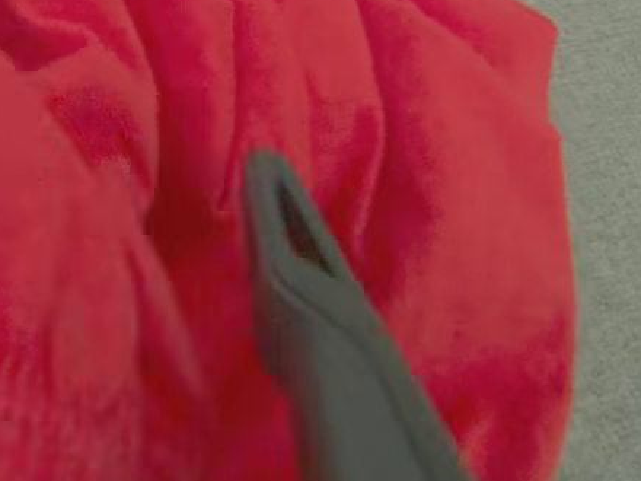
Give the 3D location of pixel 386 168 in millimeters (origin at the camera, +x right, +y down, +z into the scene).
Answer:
(13, -14, 147)

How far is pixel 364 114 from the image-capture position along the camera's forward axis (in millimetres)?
143

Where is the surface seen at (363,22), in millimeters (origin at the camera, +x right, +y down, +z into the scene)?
(10, -47, 158)

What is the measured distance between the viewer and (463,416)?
14.2 centimetres

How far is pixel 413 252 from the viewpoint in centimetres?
14.0

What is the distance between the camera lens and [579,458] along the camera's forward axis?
7.49 inches

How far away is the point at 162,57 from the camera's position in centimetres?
12.8

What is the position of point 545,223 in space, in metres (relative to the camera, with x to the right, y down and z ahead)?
(0.043, -0.004, 0.158)

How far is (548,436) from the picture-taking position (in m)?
0.149

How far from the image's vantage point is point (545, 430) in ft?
0.487

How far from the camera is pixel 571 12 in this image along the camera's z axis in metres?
0.245

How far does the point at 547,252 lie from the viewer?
0.509ft
